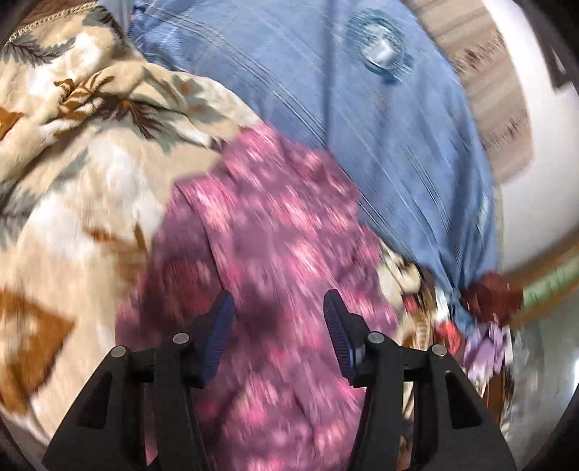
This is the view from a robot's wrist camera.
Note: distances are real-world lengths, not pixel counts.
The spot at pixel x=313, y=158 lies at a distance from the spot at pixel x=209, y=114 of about 7.0 inches.
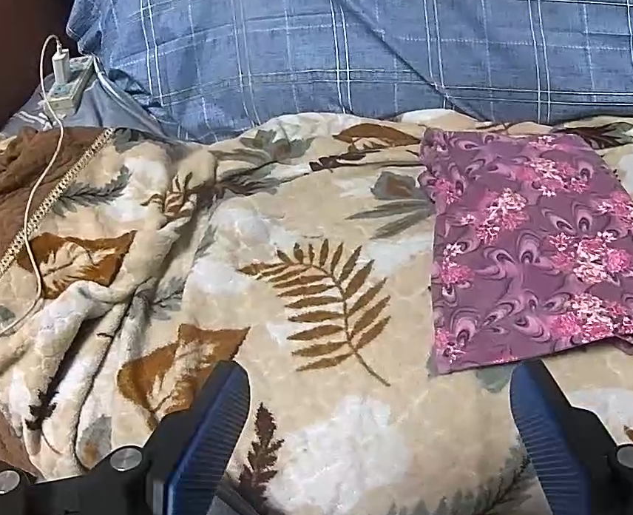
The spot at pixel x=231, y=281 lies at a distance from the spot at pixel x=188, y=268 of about 2.3 inches.
